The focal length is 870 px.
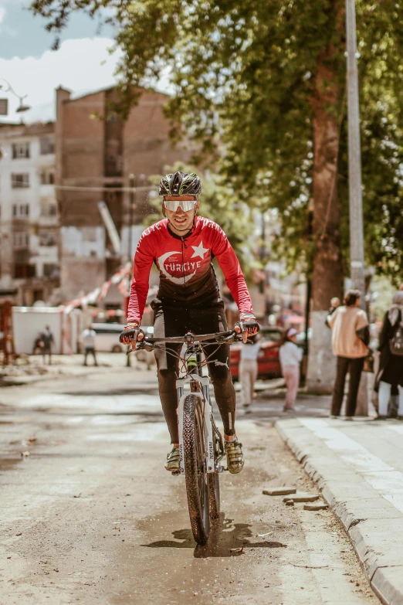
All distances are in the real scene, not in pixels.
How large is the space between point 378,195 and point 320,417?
10978 mm

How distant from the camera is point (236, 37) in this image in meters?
18.9

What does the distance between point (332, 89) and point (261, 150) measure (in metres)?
2.45

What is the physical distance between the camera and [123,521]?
588cm

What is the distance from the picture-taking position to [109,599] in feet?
13.4

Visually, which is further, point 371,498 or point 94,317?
point 94,317

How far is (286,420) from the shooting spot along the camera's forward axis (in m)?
12.4

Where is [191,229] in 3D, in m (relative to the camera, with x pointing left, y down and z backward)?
(0.06, -0.46, -5.59)

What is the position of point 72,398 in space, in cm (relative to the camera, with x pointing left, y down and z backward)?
(277, 205, -1870)

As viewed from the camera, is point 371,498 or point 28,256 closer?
point 371,498

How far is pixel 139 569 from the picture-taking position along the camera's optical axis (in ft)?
15.1

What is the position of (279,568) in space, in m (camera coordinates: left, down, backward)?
(-0.41, 1.41, -4.64)

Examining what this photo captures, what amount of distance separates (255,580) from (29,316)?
44.1 metres

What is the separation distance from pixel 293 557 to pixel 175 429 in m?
1.19

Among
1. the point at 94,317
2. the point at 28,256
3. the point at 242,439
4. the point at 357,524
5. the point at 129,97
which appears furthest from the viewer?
the point at 28,256

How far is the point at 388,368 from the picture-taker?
12.3m

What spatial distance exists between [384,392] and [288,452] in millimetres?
3267

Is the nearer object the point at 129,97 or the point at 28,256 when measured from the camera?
the point at 129,97

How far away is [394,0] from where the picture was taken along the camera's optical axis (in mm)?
17000

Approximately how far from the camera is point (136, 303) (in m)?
5.67

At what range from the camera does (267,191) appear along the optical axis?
23406mm

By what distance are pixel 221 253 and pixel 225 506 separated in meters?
2.01

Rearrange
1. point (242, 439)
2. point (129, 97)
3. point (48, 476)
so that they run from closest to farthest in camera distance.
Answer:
point (48, 476)
point (242, 439)
point (129, 97)
